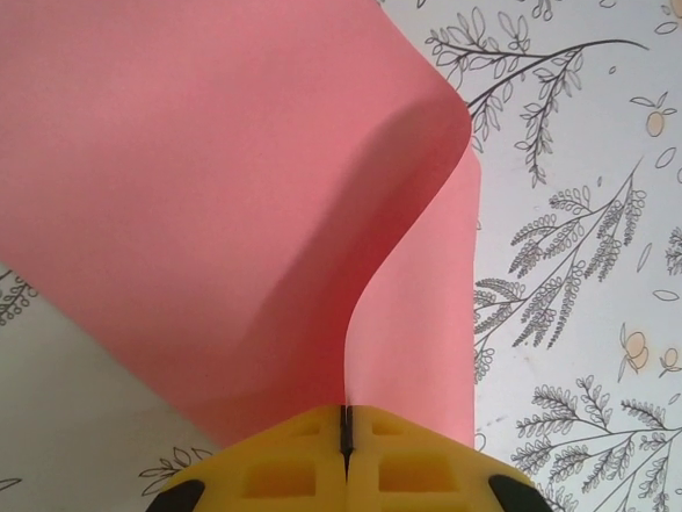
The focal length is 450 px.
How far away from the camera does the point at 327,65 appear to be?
0.104 metres

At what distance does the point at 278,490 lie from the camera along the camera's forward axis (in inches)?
2.79

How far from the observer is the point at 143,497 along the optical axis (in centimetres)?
9.4

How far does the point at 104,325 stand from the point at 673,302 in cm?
17.9

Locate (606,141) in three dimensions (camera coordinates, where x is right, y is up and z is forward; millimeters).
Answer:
(83, 36, 140)

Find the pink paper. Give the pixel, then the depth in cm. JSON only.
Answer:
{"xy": [195, 192], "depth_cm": 9.4}

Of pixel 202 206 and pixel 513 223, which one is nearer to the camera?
pixel 202 206

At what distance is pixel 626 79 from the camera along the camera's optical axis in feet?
0.467

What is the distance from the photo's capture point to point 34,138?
0.082 metres

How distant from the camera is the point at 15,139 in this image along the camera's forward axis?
8.1 centimetres

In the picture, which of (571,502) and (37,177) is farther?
(571,502)

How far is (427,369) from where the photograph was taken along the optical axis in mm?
116

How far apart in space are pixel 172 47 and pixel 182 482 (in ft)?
0.262

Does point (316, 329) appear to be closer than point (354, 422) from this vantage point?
No

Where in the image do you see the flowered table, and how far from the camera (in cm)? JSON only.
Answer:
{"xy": [612, 331], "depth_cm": 14.8}

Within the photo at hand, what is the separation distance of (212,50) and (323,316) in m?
0.062

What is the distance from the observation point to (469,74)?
0.119m

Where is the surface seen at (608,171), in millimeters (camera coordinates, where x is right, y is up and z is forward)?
(84, 27, 142)

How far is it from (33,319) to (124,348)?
0.017 m
